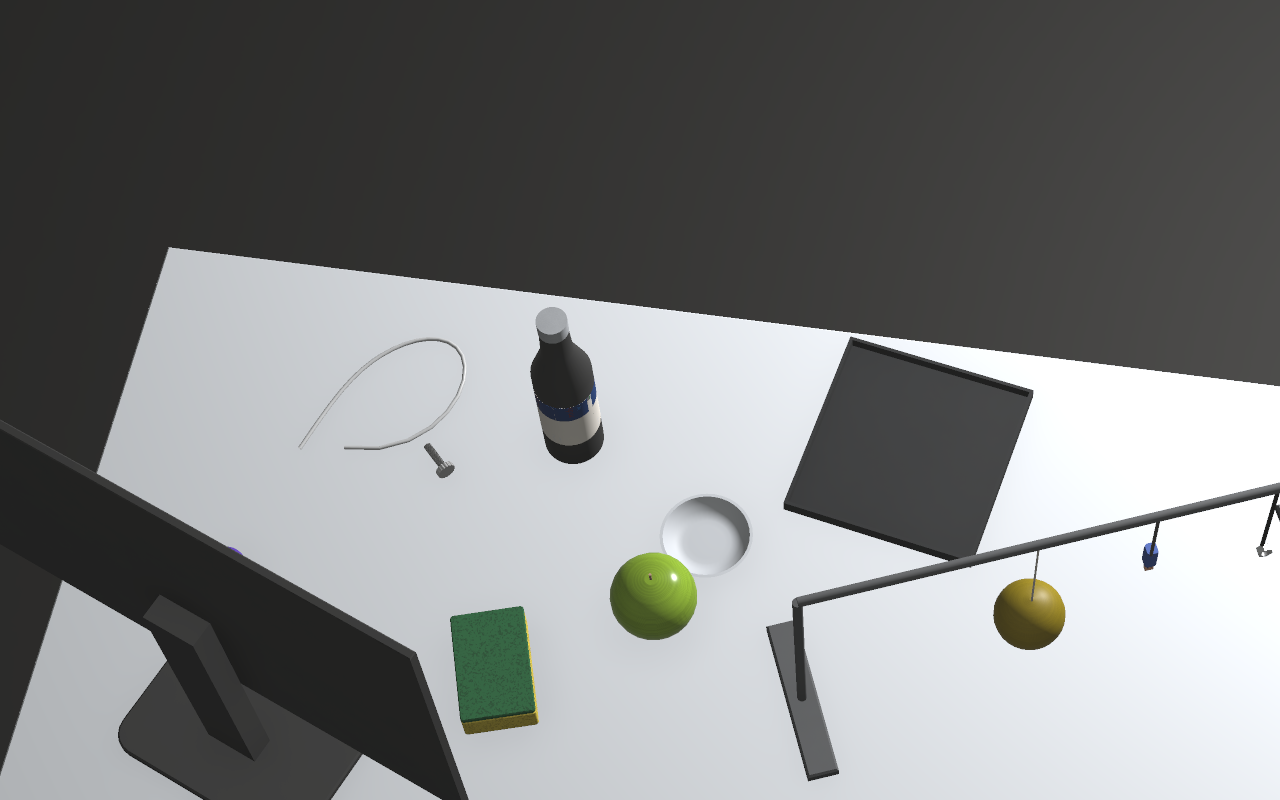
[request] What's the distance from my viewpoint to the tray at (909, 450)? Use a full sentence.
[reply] The tray at (909, 450) appears at a camera distance of 8.7 feet.
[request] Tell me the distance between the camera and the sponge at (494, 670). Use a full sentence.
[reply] From the viewpoint of this photo, the sponge at (494, 670) is 8.4 feet away.
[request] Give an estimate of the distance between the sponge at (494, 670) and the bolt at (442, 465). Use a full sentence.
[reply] The sponge at (494, 670) and the bolt at (442, 465) are 0.8 feet apart.
